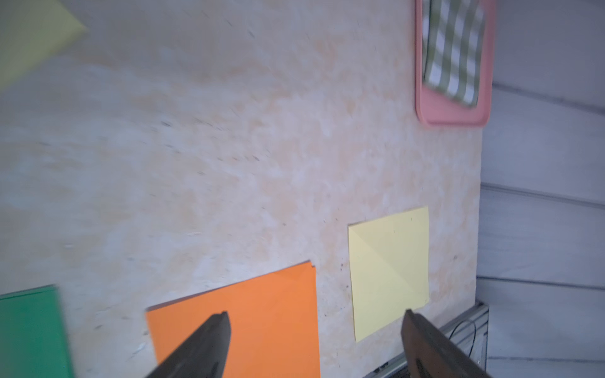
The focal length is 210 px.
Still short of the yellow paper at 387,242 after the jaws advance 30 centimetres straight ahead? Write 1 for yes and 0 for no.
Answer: 0
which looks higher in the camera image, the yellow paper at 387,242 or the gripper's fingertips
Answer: the yellow paper at 387,242
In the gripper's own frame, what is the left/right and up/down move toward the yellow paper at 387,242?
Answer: right: 13.5 centimetres, then down: 13.8 centimetres
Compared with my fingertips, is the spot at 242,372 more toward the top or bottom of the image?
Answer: bottom
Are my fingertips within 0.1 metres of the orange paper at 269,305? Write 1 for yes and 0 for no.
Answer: 0
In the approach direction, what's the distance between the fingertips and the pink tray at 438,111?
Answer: 34.1 centimetres
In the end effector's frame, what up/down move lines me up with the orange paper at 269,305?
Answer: down: 15.2 centimetres
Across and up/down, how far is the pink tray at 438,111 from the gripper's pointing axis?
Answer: right: 23.0 centimetres, then up: 4.9 centimetres
